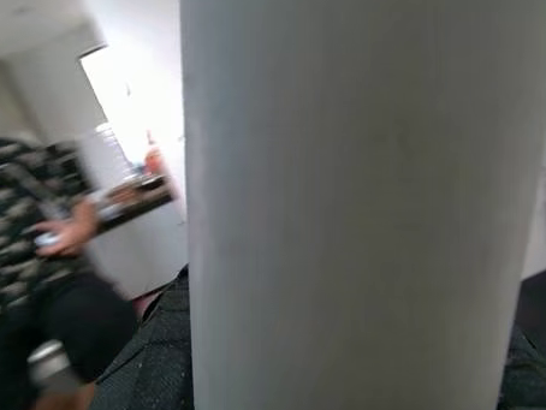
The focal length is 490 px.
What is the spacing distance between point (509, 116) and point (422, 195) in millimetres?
12

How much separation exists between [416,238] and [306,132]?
16 millimetres

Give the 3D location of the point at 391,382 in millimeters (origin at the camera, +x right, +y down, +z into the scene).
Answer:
(13, 19, 53)

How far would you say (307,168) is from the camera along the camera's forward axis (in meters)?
0.050

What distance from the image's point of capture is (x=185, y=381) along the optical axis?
0.207 feet

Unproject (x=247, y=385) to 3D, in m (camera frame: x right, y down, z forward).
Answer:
(-0.003, 0.020, 0.054)

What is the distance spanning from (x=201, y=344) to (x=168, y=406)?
10 millimetres

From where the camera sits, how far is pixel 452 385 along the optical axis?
54 millimetres

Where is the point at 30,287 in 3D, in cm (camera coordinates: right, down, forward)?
(-63.8, 21.9, 126.6)

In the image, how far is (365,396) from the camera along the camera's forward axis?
5.2 centimetres

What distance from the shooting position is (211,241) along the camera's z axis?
5.6 cm

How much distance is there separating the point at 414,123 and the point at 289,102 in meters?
0.012

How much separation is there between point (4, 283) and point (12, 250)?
0.090 metres

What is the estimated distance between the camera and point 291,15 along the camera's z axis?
1.85 inches

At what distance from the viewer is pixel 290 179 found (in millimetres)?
50

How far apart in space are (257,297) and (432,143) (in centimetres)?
2.4

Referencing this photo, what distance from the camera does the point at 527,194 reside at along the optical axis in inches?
2.17

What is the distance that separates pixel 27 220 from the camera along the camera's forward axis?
1.347 metres
